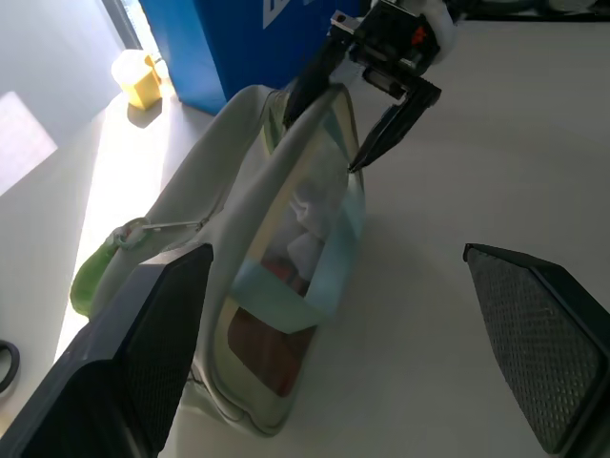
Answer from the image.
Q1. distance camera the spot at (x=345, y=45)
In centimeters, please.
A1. 27.4 cm

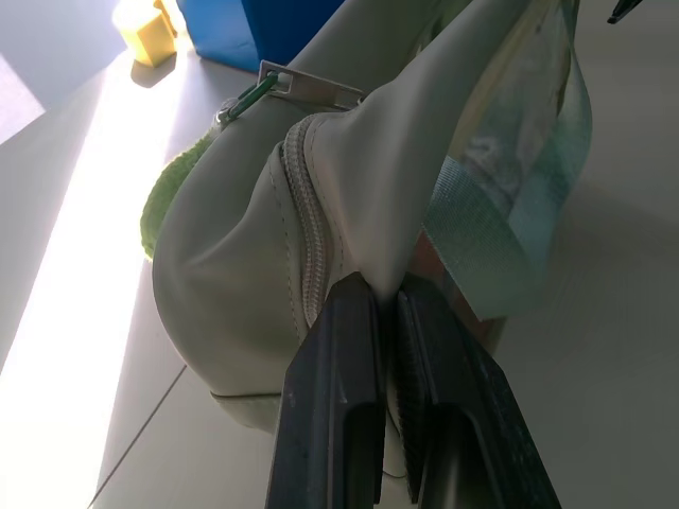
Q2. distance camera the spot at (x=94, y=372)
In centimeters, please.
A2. 26.5 cm

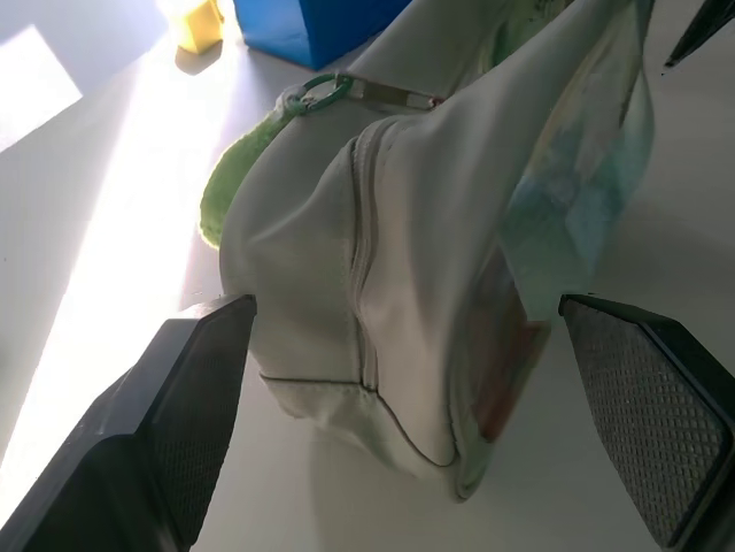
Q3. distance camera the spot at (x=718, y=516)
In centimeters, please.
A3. 6.3 cm

